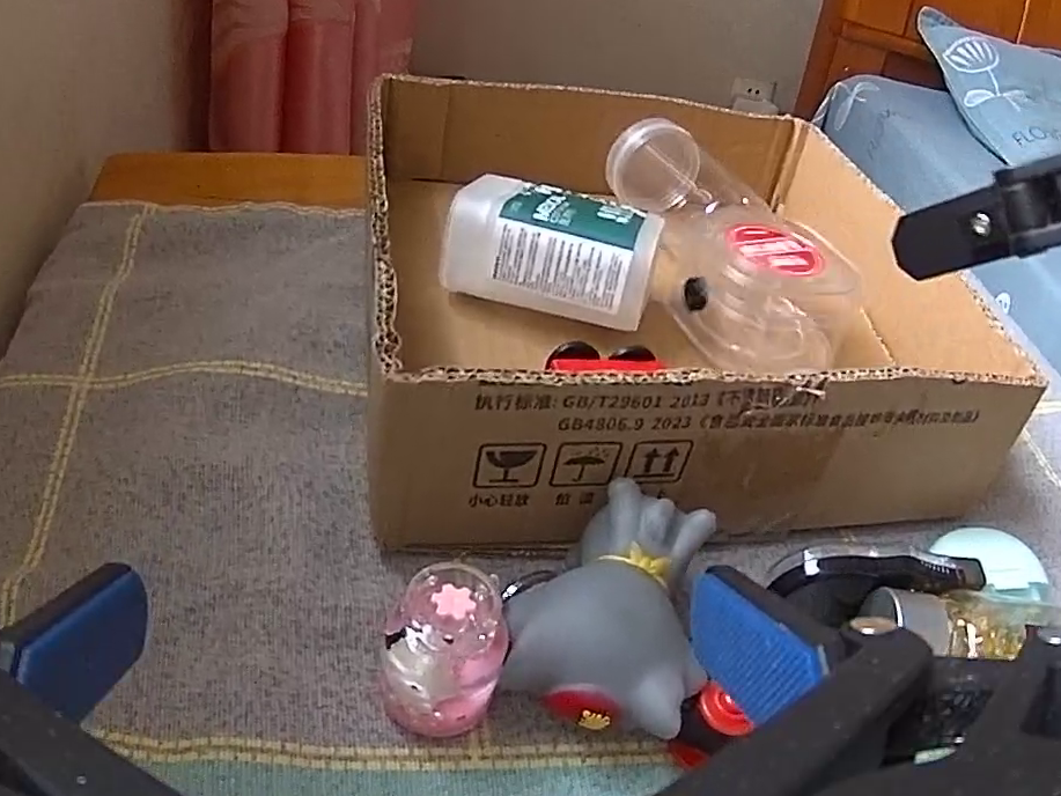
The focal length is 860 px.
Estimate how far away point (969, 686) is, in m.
0.076
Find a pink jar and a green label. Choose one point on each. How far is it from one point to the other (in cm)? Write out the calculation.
Pink jar: at (444, 664), depth ≈ 20.8 cm
Green label: at (576, 216), depth ≈ 32.5 cm
Difference in the image plane ≈ 14.4 cm
Depth difference = 32.5 − 20.8 = 11.7 cm
Total distance = √(difference in the image plane² + depth difference²) = √(14.4² + 11.7²) = 18.6 cm
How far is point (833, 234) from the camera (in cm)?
41.3
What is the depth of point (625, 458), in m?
0.254
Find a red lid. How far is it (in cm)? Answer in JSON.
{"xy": [760, 277], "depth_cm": 32.6}
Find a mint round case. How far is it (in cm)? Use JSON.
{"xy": [992, 572], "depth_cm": 25.8}
